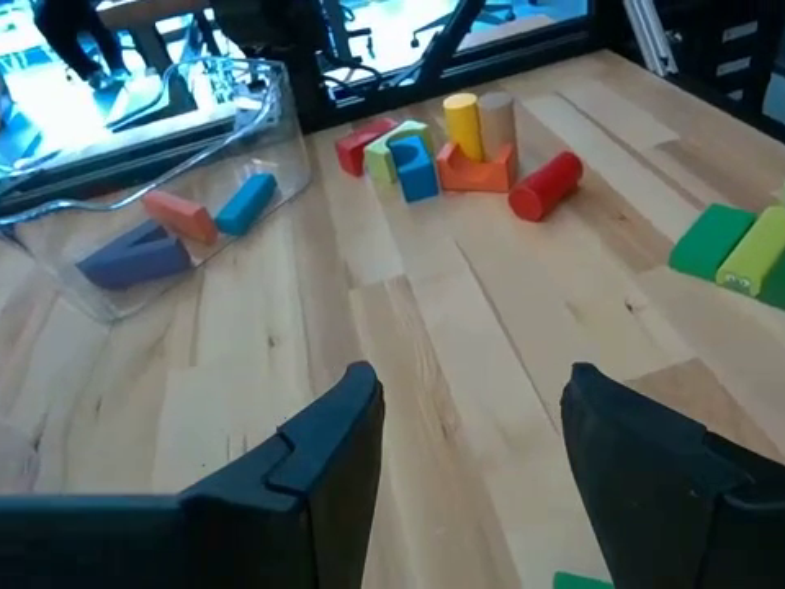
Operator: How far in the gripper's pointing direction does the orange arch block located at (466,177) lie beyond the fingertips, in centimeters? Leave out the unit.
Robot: 35.6
